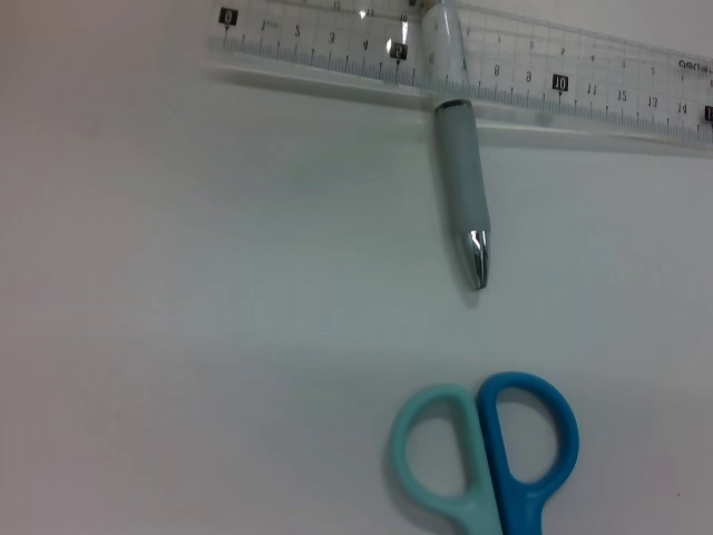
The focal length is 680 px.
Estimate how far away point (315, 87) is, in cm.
21.5
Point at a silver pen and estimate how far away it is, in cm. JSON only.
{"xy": [459, 180], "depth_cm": 20.4}
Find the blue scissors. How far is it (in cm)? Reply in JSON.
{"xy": [487, 451], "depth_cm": 19.2}
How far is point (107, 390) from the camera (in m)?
0.196
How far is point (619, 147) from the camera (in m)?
0.214
